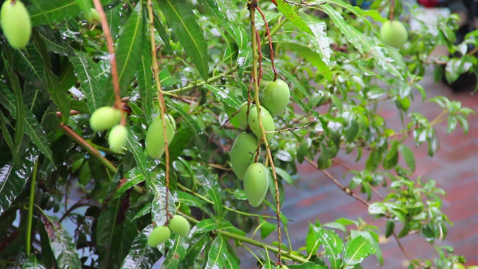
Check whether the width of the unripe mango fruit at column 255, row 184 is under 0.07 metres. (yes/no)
yes
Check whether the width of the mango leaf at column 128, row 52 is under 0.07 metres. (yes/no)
yes
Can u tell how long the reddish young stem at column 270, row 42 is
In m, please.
I'd put the reddish young stem at column 270, row 42 at 0.13 metres.
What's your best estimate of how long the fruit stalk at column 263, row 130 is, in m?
0.46 metres end to end.
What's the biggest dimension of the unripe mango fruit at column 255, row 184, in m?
close to 0.08 metres
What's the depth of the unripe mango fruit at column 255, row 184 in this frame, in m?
The unripe mango fruit at column 255, row 184 sits about 1.38 metres away.
